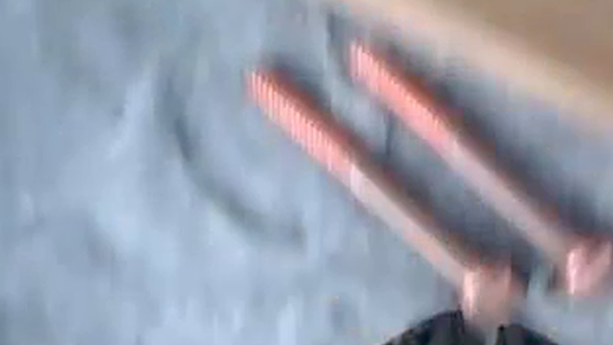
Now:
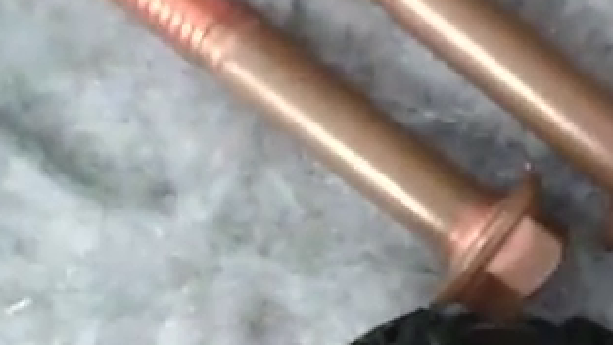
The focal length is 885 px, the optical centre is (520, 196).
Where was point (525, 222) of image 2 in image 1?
[507, 270]
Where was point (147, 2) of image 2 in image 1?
[306, 130]
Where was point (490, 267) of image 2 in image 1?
[483, 297]
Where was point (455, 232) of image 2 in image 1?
[466, 275]
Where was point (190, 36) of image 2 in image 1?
[328, 151]
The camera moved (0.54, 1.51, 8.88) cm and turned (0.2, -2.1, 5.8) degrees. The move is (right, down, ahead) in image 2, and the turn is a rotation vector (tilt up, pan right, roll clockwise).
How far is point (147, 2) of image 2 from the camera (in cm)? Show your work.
In image 1: (306, 130)
Lens distortion: small
Without the rotation = (306, 130) rotated by (-0.2, 2.1, -5.8) degrees = (335, 154)
Parallax in x = 335 - 147 = 188 px
Pixels from centre = 335 - 520 = -185 px
Depth = (focal length × move right - pixels from centre × move ahead) / parallax = (885 × 0.54 - (-185) × 8.88) / 188 = (477.9 - (-1642.8)) / 188 = 2120.7 / 188 = 11.3 cm
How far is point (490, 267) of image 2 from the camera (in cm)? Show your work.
In image 1: (483, 297)
Lens distortion: small
Without the rotation = (483, 297) rotated by (-0.2, 2.1, -5.8) degrees = (526, 302)
Parallax in x = 526 - 490 = 36 px
Pixels from centre = 526 - 520 = 6 px
Depth = (focal length × move right - pixels from centre × move ahead) / parallax = (885 × 0.54 - 6 × 8.88) / 36 = (477.9 - 53.28) / 36 = 424.62 / 36 = 11.8 cm
